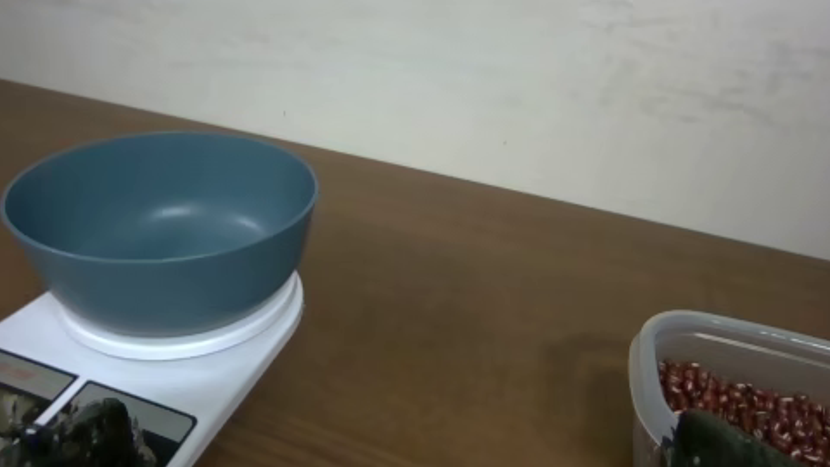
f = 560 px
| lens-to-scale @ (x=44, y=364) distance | 30 centimeters |
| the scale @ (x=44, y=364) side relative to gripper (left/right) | Left |
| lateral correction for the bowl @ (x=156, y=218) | Left |
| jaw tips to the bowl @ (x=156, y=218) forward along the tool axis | 29 centimeters |
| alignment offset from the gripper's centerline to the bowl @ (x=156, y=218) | Left: 18 centimeters; down: 9 centimeters |
